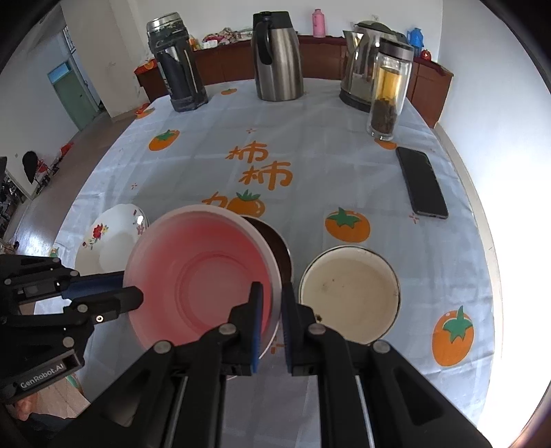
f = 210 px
**Of the surface at (359,226) and the surface at (354,330), which one is farther from the camera?**
the surface at (359,226)

**From the camera's point of view, how much farther is the surface at (256,59) than the surface at (412,283)? Round it.**
17 cm

**Tell me how far into the scene the surface at (378,285) sits, measured from the camera. Round it.**
20 cm

**How far from the camera would you say the surface at (205,267) is? Round it.**
17 cm

**dist the surface at (256,59) to the surface at (412,283)? Round it.**
58 cm

**Work out how far the surface at (225,324) is from the camera's viewpoint. Round it.**
8 cm

